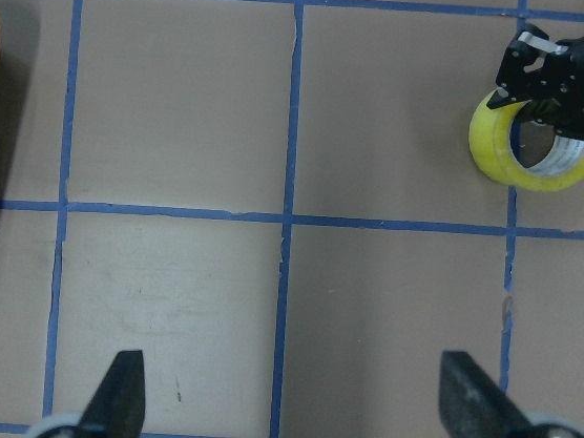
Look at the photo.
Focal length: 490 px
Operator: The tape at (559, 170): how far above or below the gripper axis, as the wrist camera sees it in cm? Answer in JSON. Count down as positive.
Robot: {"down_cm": -3.8}
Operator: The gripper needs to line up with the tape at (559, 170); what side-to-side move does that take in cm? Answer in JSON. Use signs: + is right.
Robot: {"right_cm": 29.2}
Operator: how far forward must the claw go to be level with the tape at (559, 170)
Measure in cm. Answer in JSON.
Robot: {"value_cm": 33.2}
